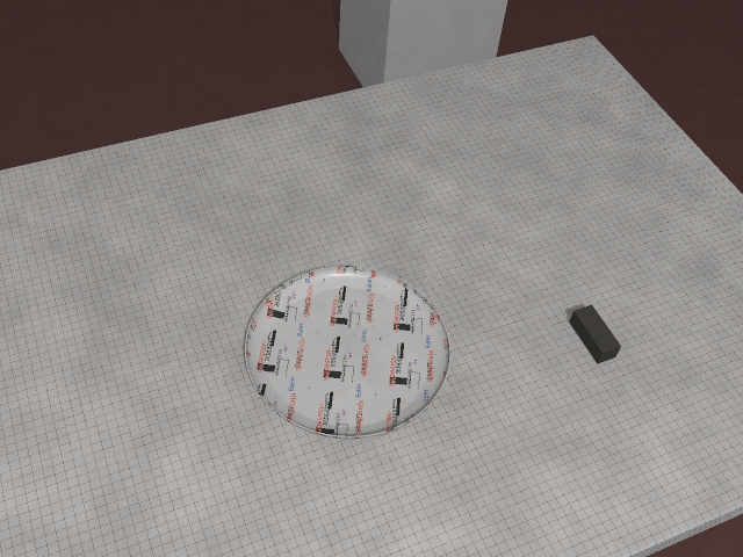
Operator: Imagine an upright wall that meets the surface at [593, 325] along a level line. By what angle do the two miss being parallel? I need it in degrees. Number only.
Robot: 89
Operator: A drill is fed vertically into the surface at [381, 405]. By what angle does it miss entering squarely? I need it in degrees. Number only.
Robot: 0
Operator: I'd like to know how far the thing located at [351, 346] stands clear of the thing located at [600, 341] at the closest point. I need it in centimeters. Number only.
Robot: 12.6
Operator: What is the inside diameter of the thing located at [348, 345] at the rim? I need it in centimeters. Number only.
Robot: 18.5
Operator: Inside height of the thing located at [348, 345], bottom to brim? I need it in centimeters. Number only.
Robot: 1.3
